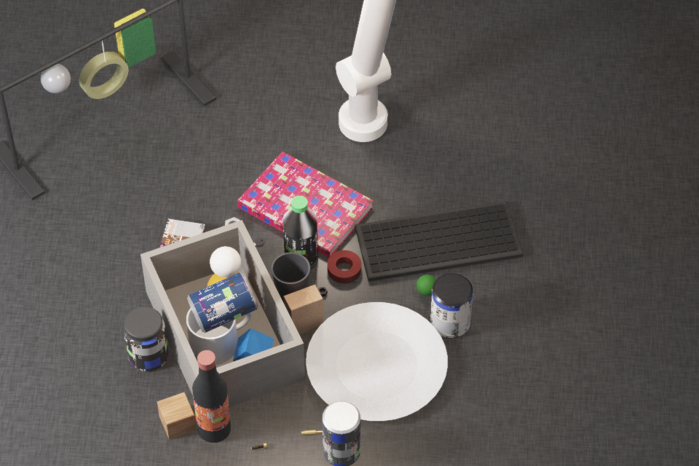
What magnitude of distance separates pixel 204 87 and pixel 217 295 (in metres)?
0.644

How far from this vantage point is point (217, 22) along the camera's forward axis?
13.094 ft

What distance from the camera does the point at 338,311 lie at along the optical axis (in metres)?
3.547

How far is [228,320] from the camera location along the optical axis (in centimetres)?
339.5

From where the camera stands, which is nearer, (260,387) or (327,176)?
(260,387)

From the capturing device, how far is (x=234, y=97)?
386.5 centimetres

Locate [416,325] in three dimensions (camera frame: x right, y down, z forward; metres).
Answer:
(0.123, 0.172, 3.510)

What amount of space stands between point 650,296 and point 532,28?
0.713m

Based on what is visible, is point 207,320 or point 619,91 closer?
point 207,320

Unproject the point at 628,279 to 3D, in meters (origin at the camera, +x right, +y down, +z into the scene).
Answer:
(0.528, 0.088, 3.590)

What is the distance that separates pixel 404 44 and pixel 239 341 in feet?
2.735

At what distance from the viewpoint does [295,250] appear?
3545 mm

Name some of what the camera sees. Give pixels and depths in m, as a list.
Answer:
- keyboard (437,241): 3.624 m
- cup (290,273): 3.529 m

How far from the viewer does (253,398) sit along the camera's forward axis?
343.2cm

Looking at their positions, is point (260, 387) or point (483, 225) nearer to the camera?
point (260, 387)

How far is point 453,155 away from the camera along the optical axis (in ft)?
12.379

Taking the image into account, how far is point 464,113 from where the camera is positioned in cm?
383.8

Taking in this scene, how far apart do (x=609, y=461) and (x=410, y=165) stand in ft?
2.478
